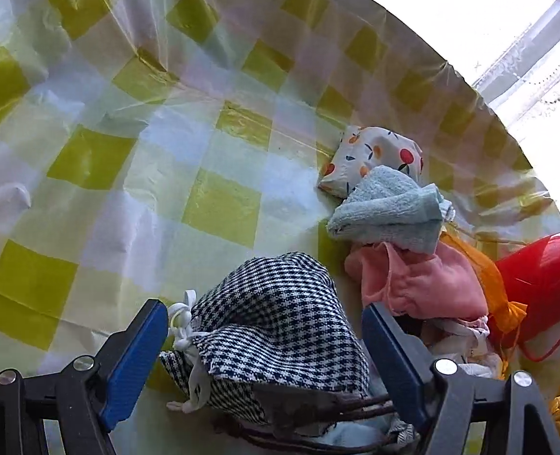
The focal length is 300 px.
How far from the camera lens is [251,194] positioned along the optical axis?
24.2 cm

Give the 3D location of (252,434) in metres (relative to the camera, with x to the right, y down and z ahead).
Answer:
(-0.014, 0.114, 0.135)

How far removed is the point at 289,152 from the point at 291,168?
0.89 inches

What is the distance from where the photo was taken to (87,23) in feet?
0.543

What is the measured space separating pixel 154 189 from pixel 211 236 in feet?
0.173

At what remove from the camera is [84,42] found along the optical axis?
0.175 m

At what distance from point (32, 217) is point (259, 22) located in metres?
0.332

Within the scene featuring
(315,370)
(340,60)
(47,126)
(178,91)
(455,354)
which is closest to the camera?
(315,370)

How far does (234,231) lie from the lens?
0.215 m

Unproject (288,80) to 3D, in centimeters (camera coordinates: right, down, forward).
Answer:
(1.3, -18.8, 35.0)

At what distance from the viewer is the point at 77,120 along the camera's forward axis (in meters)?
0.184

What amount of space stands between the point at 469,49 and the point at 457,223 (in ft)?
1.169

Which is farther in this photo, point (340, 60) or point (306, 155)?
point (340, 60)

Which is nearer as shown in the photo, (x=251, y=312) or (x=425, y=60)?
(x=251, y=312)

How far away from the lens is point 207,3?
0.895 ft

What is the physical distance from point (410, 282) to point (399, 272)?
0.042 ft

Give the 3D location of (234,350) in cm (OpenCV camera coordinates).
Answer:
(-1.7, 4.7, 10.5)

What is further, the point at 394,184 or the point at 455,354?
the point at 394,184

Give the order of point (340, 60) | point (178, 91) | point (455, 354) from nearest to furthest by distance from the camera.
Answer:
point (455, 354) → point (178, 91) → point (340, 60)

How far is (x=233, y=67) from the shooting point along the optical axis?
1.012 ft

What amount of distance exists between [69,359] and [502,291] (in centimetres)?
36.2

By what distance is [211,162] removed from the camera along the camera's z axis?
0.780ft

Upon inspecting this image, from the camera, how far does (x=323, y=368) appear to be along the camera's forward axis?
0.341 feet
